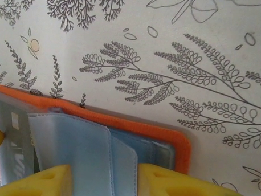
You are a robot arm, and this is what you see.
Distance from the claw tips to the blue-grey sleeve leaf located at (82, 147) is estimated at 3 centimeters.
